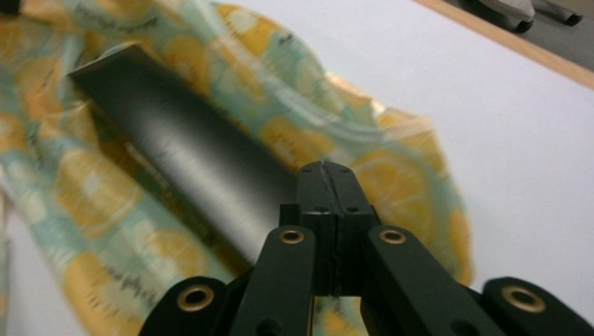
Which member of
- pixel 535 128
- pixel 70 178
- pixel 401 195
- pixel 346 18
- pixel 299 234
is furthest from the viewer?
pixel 346 18

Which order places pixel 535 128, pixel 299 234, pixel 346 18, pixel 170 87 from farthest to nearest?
pixel 346 18
pixel 535 128
pixel 170 87
pixel 299 234

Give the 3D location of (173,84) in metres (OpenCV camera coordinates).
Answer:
(-0.076, -0.052, 0.187)

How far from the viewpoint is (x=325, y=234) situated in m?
0.080

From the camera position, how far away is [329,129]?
0.156 metres

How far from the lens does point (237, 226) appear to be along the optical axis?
0.463 feet

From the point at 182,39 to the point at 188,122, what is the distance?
7.0cm

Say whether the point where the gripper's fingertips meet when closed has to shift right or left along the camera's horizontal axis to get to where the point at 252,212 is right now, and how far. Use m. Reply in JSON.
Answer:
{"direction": "left", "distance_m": 0.029}

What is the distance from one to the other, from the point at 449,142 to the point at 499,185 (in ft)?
0.164

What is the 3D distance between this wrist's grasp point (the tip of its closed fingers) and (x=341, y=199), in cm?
2.6

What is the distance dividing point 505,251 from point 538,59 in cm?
26.6

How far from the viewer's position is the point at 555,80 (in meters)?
0.313

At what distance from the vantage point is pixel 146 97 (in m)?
0.180

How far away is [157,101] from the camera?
0.179 meters

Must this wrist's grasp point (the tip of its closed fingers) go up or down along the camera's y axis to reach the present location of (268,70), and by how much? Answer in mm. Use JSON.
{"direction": "up", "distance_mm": 67}

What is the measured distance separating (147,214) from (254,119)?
0.081 meters

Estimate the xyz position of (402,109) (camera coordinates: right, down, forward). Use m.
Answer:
(0.095, -0.052, 0.269)

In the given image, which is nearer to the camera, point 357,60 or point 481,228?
point 481,228

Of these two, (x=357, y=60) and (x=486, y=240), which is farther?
(x=357, y=60)

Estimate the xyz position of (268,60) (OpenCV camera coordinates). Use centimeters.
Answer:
(-1.6, -6.5, 18.3)

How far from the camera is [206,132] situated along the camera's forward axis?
6.66 inches

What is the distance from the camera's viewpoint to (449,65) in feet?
1.019

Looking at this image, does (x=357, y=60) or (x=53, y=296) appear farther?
(x=357, y=60)

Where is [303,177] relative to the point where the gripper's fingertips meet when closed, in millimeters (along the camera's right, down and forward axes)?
(-6, -5, -8)

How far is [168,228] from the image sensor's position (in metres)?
0.155

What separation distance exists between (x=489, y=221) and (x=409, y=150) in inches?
5.27
